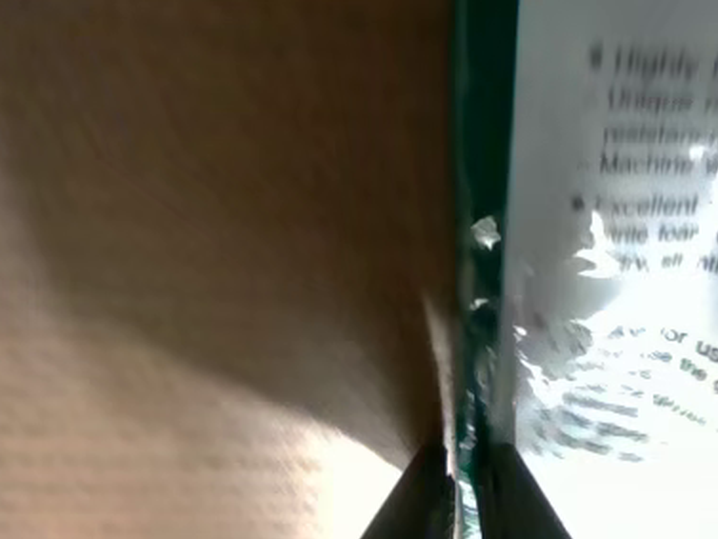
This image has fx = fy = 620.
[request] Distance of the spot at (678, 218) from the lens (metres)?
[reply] I'd estimate 0.074 m.
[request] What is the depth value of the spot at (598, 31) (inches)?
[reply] About 2.5 in from the camera.
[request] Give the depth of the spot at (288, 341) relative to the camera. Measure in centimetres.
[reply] 8.3 cm.
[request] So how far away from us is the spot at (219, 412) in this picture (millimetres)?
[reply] 88 mm.
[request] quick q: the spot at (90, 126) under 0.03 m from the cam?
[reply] No
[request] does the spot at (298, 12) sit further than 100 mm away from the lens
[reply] No
